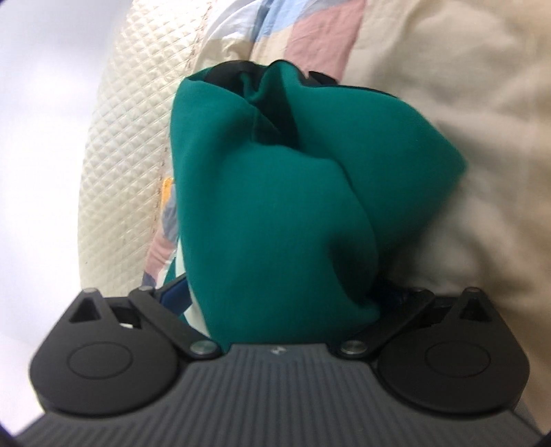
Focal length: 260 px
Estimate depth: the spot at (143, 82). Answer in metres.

0.794 metres from the camera.

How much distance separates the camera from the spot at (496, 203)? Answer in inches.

Maybe 3.1 inches.

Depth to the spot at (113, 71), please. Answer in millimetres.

735 millimetres.

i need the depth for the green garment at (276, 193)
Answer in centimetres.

Looks like 8.2 centimetres.

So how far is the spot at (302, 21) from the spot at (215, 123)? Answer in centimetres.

Looks like 33.7 centimetres.

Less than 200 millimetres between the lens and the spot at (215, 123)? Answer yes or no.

Yes.

